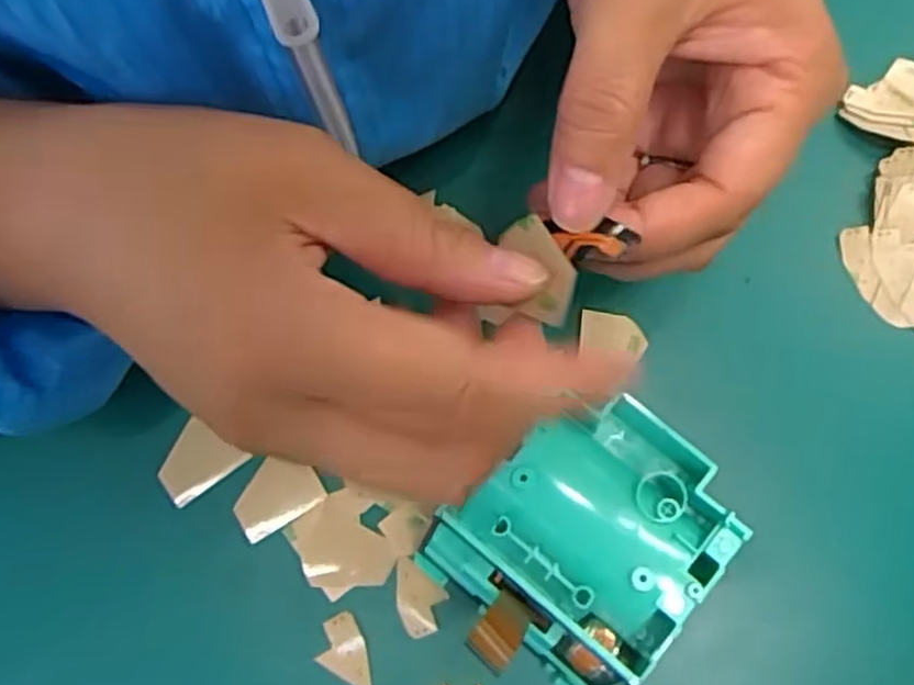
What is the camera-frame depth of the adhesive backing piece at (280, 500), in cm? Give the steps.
Opposite edges: (237, 520), (312, 469)
True size across the line of sight ≈ 3.1 cm
Size in pixels = √((312 − 237)² + (520 − 469)²) = 91 px
Focal length ≈ 810 px
Distance from the camera = focal length × true size / size in pixels = 810 × 3.1 / 91 = 27.6 cm
